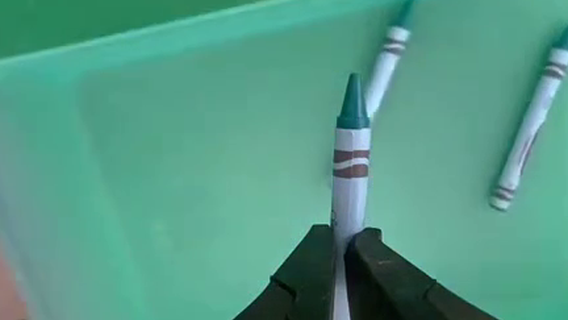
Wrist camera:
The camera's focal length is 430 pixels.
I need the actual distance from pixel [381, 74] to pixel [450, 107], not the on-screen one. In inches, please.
1.5 inches.
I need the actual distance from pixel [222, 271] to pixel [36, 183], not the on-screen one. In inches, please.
4.3 inches.
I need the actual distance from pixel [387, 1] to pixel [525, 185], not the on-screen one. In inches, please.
4.4 inches.
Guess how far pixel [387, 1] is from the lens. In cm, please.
19.0 centimetres.
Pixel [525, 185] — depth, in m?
0.206 metres.
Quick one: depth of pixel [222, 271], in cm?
23.7 centimetres.
